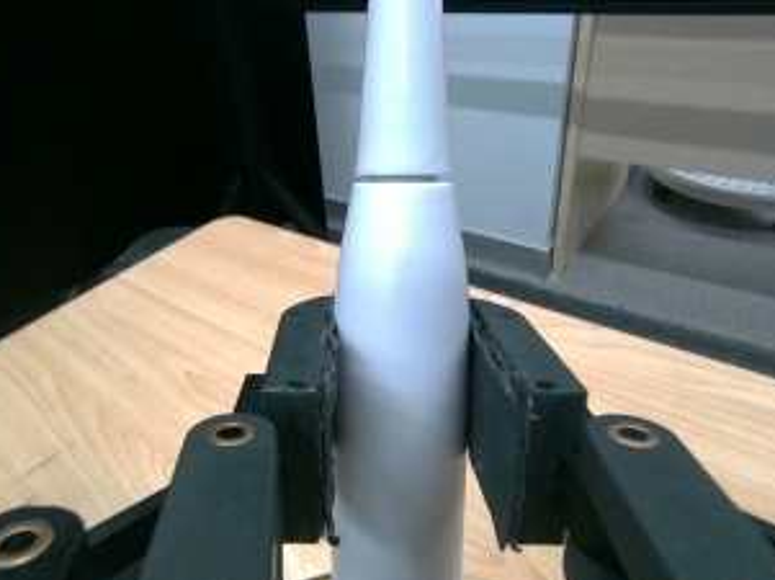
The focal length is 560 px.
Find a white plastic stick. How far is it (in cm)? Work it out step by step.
Pixel: (400, 290)
Endpoints: (335, 308), (467, 310)
Size in pixels = √((467 - 335)² + (310 - 308)²) = 132 px
Actual size ≈ 2.2 cm
Distance from the camera = focal length · actual size / size in pixels = 560 · 2.2 / 132 = 9.3 cm
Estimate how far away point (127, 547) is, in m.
0.07
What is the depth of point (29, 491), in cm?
30.7
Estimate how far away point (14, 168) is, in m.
1.14
